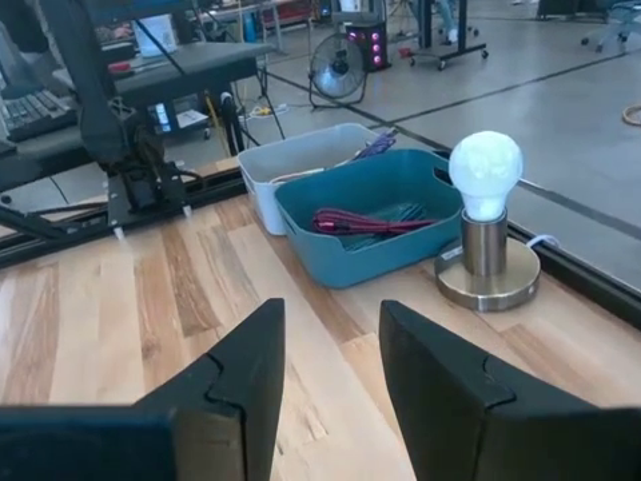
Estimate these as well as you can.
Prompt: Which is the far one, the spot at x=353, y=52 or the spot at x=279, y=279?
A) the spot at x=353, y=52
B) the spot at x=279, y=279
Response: A

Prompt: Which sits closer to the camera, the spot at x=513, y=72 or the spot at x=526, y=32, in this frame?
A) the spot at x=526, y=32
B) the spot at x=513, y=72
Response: B

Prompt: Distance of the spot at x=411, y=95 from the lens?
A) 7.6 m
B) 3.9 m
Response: B

